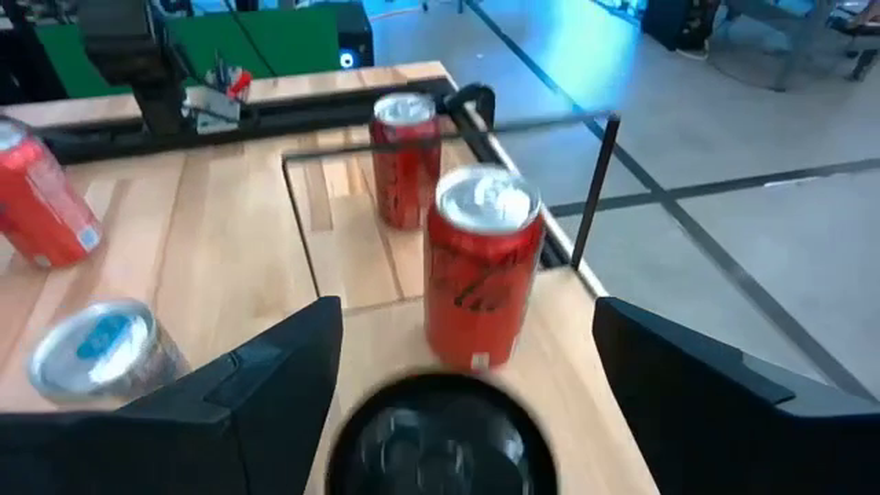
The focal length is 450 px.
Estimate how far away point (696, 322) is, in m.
1.401
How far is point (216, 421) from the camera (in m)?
0.056
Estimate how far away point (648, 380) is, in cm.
8.4
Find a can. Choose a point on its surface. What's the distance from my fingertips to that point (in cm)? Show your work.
Where the fingertips would meet: at (479, 319), depth ≈ 10.9 cm
Can: at (484, 238), depth ≈ 21.7 cm
Forward = object depth − fingertip depth = 21.7 − 10.9 = 10.8 cm
Right of the fingertips ≈ 1.3 cm
Down from the fingertips ≈ -2.1 cm
Straight-line distance = √(forward² + right² + down²) = √(10.8² + 1.3² + (-2.1)²) = 11.1 cm
